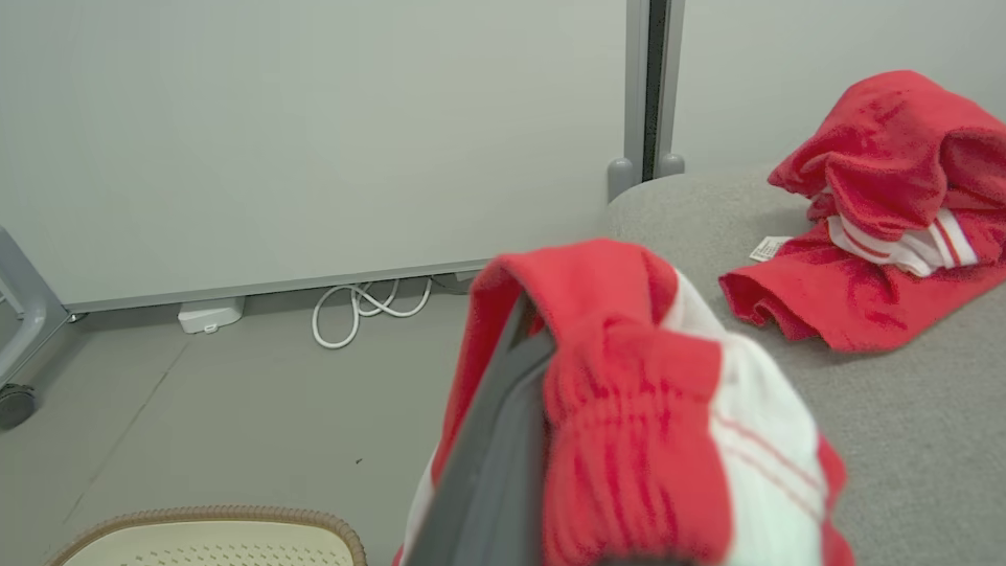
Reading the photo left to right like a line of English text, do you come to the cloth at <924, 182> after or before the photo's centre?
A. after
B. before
A.
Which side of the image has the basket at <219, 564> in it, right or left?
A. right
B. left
B.
